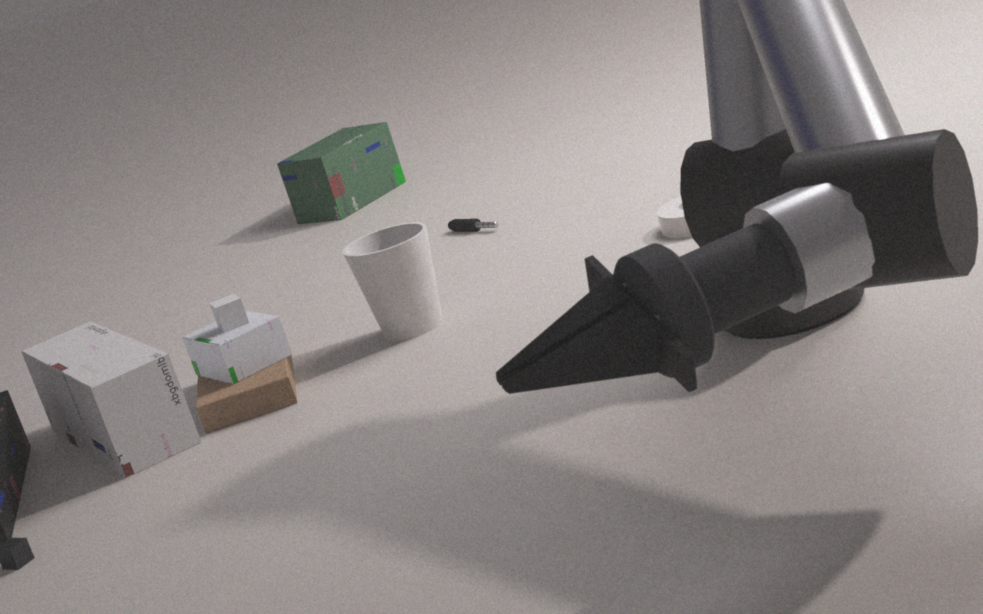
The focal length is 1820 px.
Operator: Quick check: width of the cup located at (x=397, y=279)?
Robot: 0.06 meters
Operator: From this photo, how wide is the box located at (x=342, y=173)?
Robot: 0.14 meters
Operator: What distance is the cup located at (x=397, y=279) from the camera at?
Robot: 1.52 meters
